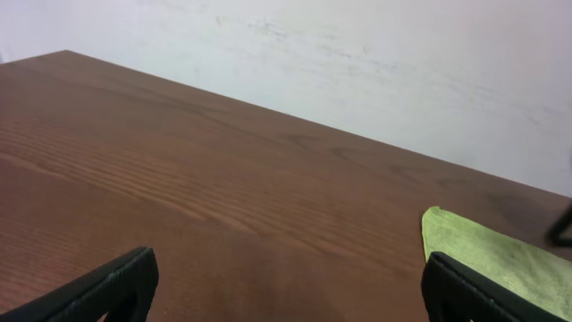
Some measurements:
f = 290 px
Operator: what's the in-plane offset to the green cloth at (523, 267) from the tool tip's line
Round it.
Robot: Right 13 in / down 9 in.
